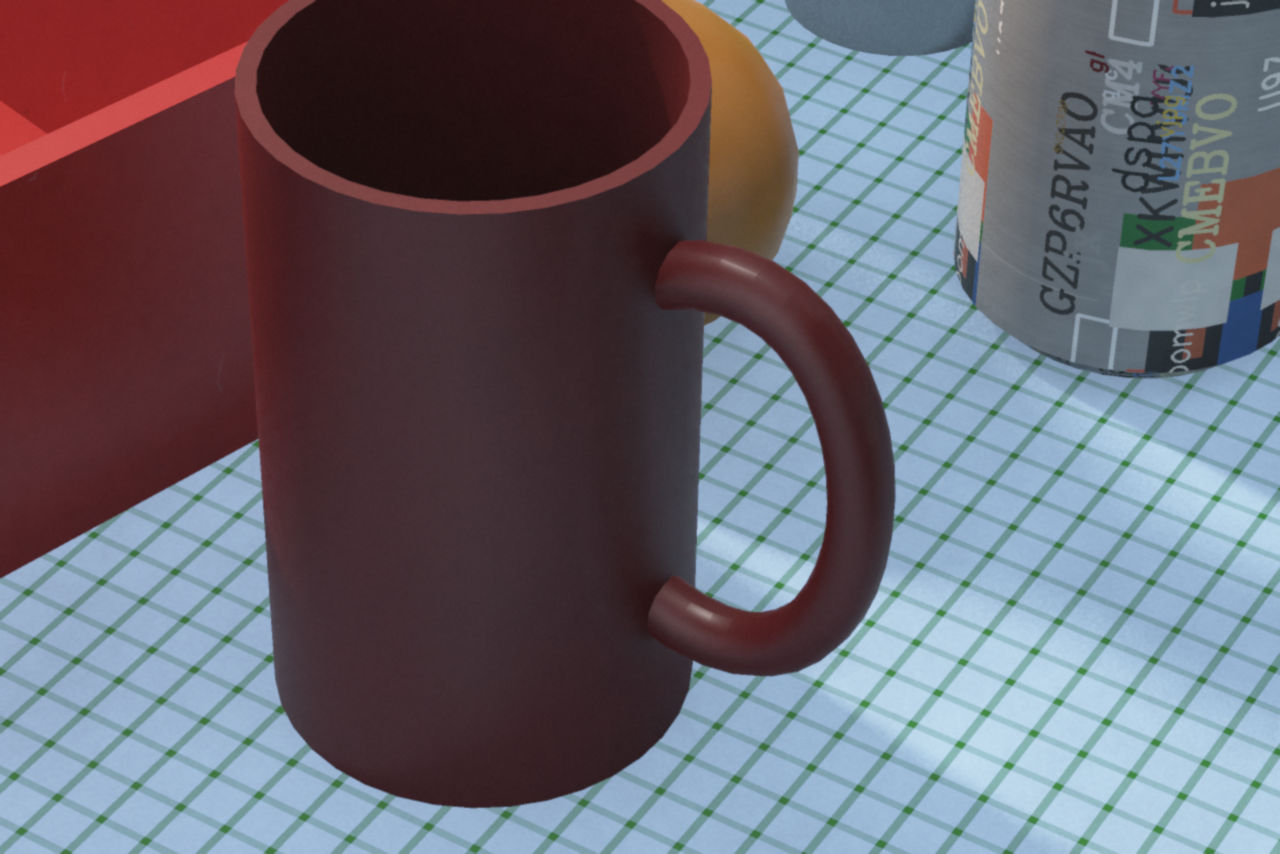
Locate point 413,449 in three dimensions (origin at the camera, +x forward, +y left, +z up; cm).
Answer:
(49.8, 3.2, -0.3)

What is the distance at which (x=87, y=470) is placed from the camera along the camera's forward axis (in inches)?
22.97

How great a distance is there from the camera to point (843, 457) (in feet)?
1.614

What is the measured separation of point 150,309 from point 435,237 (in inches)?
4.54

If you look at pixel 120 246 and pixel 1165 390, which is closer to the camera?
pixel 120 246

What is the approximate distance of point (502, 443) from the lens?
49.6cm

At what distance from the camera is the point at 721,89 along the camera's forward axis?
59.9 cm

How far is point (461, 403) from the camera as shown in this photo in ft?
1.611

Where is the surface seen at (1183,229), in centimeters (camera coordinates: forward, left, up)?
(60.0, -9.3, 3.4)

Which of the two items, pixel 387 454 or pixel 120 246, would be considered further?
pixel 120 246

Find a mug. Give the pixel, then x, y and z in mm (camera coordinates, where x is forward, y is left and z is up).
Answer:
(511, 391), at (490, 18, 5)

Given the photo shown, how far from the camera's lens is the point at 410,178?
1.780ft

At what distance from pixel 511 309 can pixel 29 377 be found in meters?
0.115

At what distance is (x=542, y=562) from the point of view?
1.679 ft

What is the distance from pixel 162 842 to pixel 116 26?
173 millimetres

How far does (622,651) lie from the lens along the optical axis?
0.532 metres

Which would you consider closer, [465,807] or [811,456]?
[465,807]

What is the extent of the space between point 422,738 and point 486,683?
0.016 metres
